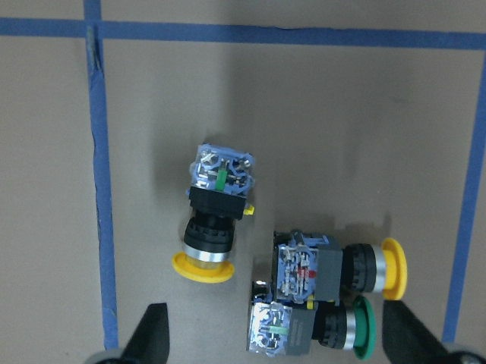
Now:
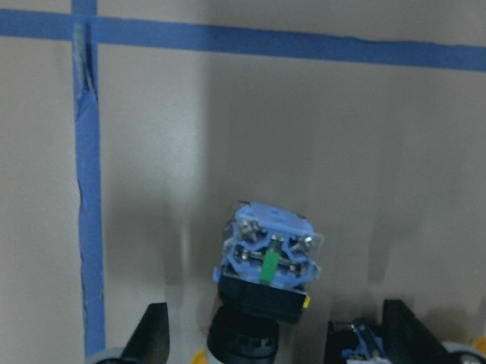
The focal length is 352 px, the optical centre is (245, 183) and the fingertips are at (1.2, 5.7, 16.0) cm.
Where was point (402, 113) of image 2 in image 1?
[312, 77]
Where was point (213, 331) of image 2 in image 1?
[187, 230]
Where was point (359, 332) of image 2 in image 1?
[293, 235]
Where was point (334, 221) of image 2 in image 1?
[273, 157]
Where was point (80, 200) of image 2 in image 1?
[94, 146]
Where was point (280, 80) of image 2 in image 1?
[227, 59]
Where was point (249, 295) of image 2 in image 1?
[208, 199]
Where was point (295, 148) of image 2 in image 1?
[241, 105]
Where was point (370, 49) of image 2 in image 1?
[286, 34]
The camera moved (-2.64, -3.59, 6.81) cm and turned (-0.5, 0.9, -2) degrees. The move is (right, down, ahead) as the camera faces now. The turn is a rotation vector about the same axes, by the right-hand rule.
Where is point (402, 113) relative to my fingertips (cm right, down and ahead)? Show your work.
Same point in image 1: (312, 77)
Lens distortion: small
Corrected for the turn = (312, 77) rotated by (0.5, -0.9, 2) degrees = (310, 76)
Disparity in x = 310 − 402 = -92 px
Pixels from centre = 310 − 245 = 65 px
Depth = (focal length × move right − pixels from centre × move ahead) / disparity = (352 × (-2.64) − 65 × 6.81) / (-92) = (-929.28 − 442.65) / (-92) = -1371.93 / (-92) = 14.9 cm
Right of the camera = (x − centre x) × depth / focal length = (402 − 245) × 14.9 / 352 = 6.6 cm
Down from the camera = (y − centre y) × depth / focal length = (113 − 183) × 14.9 / 352 = -3.0 cm
From the fingertips = (right, down, depth) − fingertips = (6.6, -3.0, 14.9) − (1.2, 5.7, 16.0) = (5.4, -8.7, -1.1) cm
Would closing now pinch that exact spot? no
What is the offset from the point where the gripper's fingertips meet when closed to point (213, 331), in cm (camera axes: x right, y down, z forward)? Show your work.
Same point in image 1: (187, 230)
Lens distortion: small
Corrected for the turn = (187, 230) rotated by (0.5, -0.9, 2) degrees = (180, 225)
Disparity in y = 225 − 331 = -106 px
Pixels from centre = 225 − 183 = 42 px
Depth = (focal length × move down − pixels from centre × move ahead) / disparity = (352 × (-3.59) − 42 × 6.81) / (-106) = (-1263.68 − 286.02) / (-106) = -1549.7 / (-106) = 14.6 cm
Right of the camera = (x − centre x) × depth / focal length = (213 − 245) × 14.6 / 352 = -1.3 cm
Down from the camera = (y − centre y) × depth / focal length = (331 − 183) × 14.6 / 352 = 6.1 cm
From the fingertips = (right, down, depth) − fingertips = (-1.3, 6.1, 14.6) − (1.2, 5.7, 16.0) = (-2.5, 0.4, -1.4) cm
Would closing now pinch that exact spot? maybe
